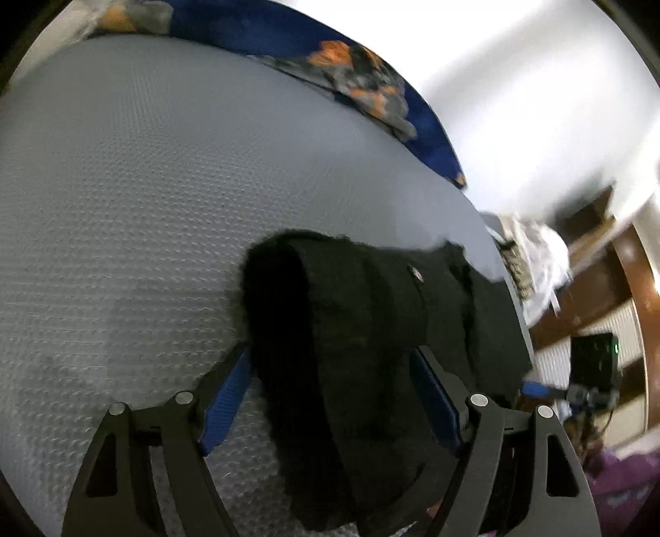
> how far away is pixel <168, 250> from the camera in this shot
11.8 centimetres.
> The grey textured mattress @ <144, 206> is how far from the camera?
11.6 centimetres.
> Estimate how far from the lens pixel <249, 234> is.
15.7 centimetres.
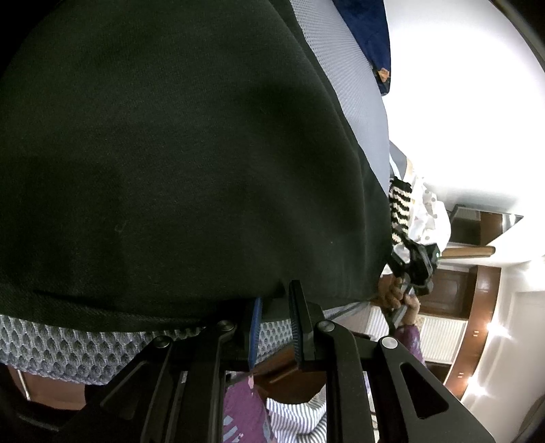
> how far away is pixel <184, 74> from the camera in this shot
6.6 centimetres.
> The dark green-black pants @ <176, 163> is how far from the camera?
7.4 centimetres.
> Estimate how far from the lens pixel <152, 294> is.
7.1 centimetres.
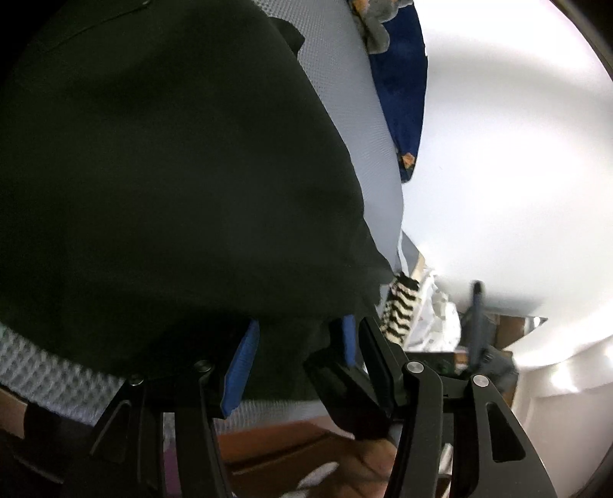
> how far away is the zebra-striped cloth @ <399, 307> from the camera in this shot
76.3 centimetres.
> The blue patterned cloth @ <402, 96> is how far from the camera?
36.4 centimetres.
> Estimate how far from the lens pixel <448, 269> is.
94.6 centimetres.
